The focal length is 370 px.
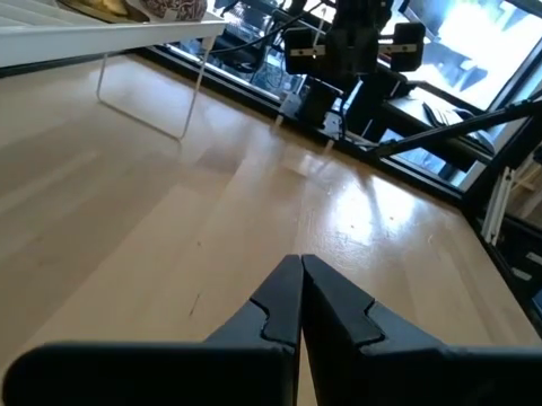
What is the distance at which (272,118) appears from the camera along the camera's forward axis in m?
0.709

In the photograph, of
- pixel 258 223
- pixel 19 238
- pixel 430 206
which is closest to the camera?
pixel 19 238

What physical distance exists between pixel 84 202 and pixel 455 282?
1.445ft

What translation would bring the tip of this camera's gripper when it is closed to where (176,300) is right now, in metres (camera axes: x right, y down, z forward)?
(-0.077, 0.051, 0.154)

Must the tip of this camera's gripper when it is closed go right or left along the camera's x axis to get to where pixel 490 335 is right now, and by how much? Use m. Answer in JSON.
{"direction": "right", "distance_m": 0.234}

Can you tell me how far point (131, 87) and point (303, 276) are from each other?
0.548 m

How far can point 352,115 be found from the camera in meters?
1.096

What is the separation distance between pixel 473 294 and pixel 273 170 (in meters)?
0.306

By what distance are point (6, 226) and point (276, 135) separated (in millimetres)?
455

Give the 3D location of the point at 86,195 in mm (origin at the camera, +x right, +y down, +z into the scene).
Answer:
(-161, -6, 313)

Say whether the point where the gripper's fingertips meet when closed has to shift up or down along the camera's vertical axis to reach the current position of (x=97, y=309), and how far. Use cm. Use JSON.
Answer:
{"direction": "down", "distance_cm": 4.8}

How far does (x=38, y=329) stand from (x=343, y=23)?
1.650 ft

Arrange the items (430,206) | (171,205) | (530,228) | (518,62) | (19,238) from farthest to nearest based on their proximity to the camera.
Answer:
1. (518,62)
2. (530,228)
3. (430,206)
4. (171,205)
5. (19,238)

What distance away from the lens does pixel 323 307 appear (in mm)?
75

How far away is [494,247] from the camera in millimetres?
628

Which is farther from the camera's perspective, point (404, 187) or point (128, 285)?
point (404, 187)

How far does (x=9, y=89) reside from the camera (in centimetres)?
40.1

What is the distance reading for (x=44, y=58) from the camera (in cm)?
16.1

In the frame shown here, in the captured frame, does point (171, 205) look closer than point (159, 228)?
No

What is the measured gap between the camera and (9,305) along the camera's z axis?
209 mm

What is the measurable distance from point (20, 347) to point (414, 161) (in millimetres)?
794

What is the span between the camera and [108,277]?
254 millimetres

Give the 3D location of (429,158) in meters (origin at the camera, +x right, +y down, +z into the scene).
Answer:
(0.401, -0.113, 0.930)

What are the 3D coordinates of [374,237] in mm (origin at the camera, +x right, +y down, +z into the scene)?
(134, 45, 478)

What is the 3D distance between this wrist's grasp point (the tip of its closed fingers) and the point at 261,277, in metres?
0.217

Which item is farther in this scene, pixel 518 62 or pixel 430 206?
pixel 518 62

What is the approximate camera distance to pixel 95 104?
458mm
